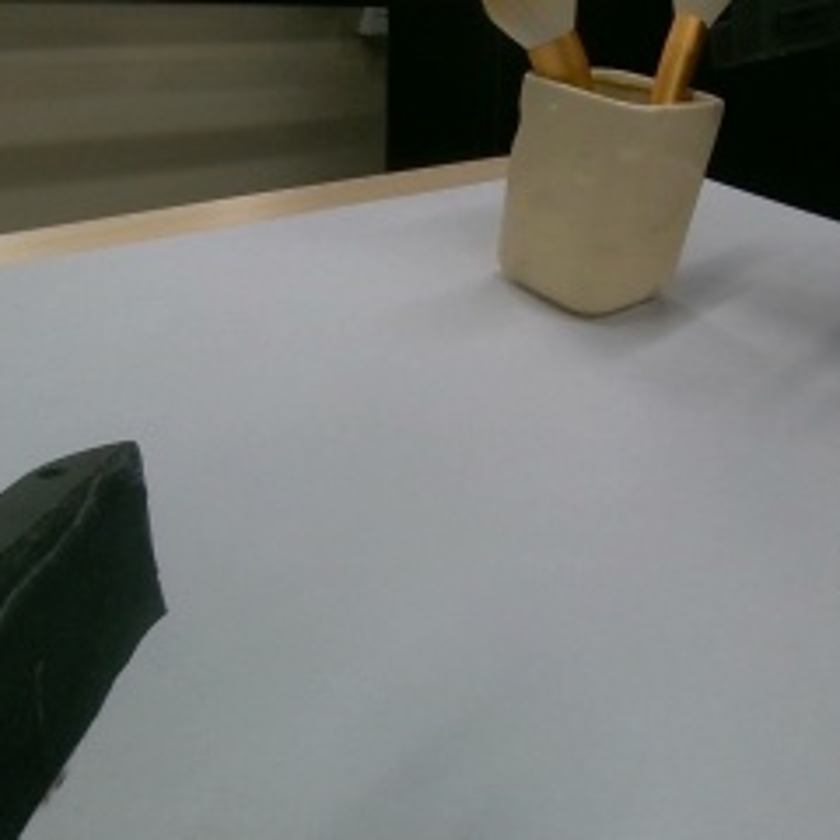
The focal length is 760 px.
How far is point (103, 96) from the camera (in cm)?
141.4
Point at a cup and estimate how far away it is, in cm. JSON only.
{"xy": [607, 166], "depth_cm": 35.5}
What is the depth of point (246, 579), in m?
0.227
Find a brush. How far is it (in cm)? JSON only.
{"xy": [551, 43], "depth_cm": 36.2}
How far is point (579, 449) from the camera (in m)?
0.302
